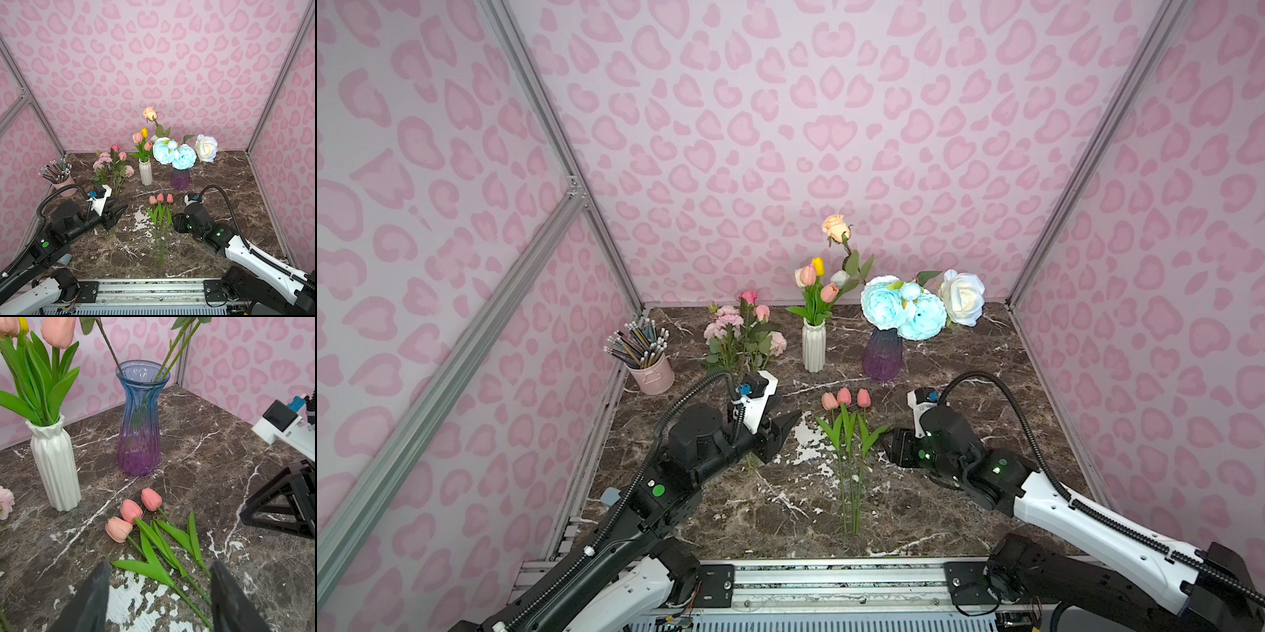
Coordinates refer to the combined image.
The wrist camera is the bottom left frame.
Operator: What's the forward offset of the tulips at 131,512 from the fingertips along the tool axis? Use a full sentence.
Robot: For the fingertips to be even with the tulips at 131,512, the arm must advance 24.2 cm.
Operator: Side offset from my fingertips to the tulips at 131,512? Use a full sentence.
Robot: To line the gripper up with the tulips at 131,512, it needs to move 5.1 cm left.
